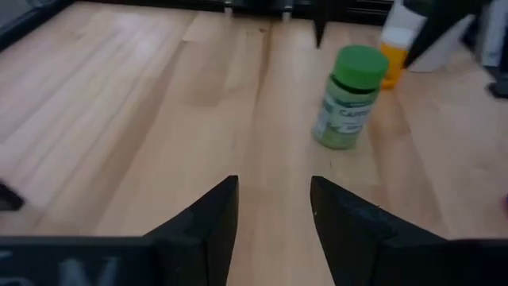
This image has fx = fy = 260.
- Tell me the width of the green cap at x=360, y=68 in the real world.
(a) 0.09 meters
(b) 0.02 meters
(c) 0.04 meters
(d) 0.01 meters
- (c)
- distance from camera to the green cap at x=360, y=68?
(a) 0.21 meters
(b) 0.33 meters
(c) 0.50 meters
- (a)
